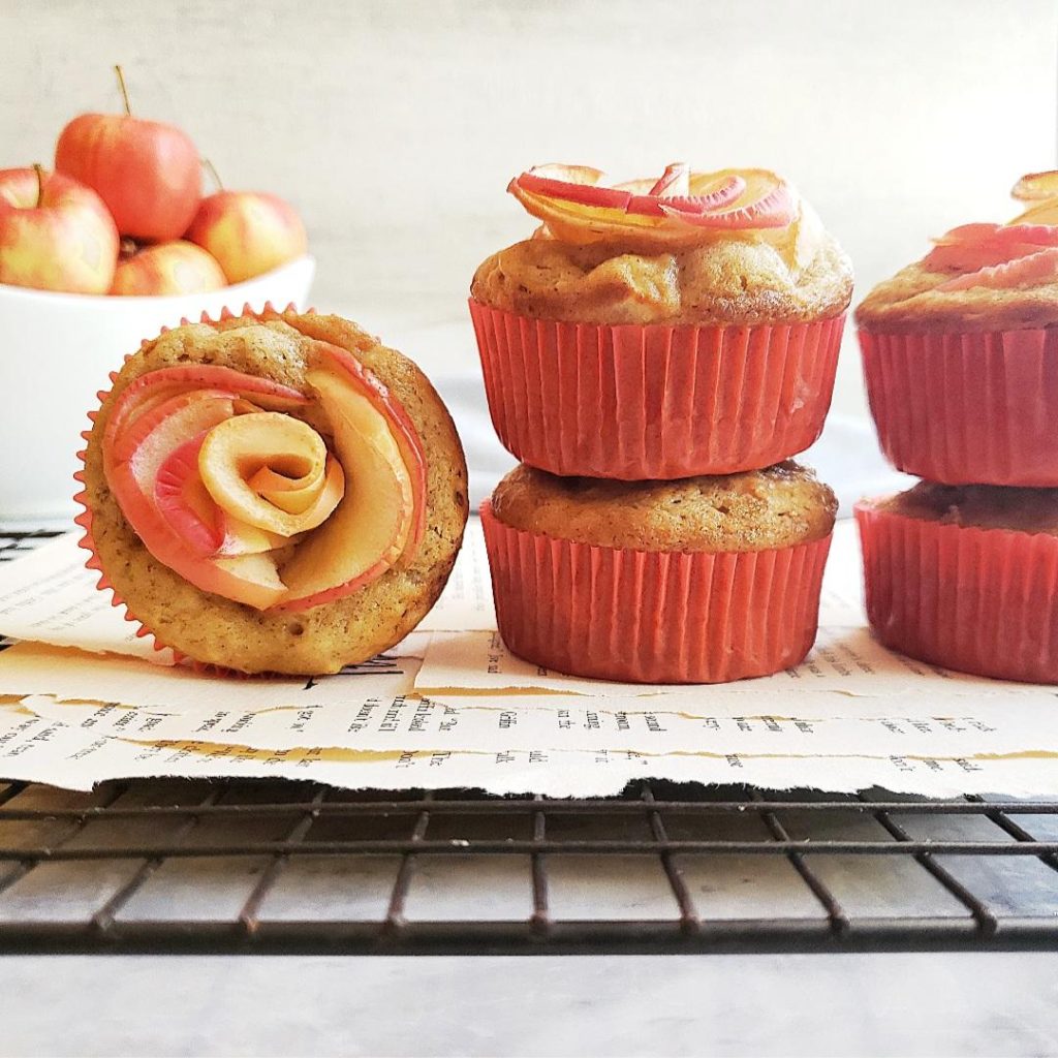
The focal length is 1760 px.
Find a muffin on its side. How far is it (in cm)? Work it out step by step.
Location: (274, 493)
Opposite edges: (87, 452), (461, 534)
Size in the image = sqrt((461 - 87)^2 + (534 - 452)^2) = 383 px
Physical size ≈ 7.0 cm
Distance = focal length * physical size / size in the image = 1760 * 7.0 / 383 = 32.2 cm
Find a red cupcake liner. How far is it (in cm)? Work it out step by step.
Location: (654, 394)
Opposite edges: (486, 391), (829, 397)
Size in the image = sqrt((829 - 486)^2 + (397 - 391)^2) = 343 px
Physical size ≈ 6.5 cm
Distance = focal length * physical size / size in the image = 1760 * 6.5 / 343 = 33.4 cm
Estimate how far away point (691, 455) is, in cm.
33.1
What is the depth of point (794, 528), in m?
0.339
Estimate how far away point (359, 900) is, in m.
0.256
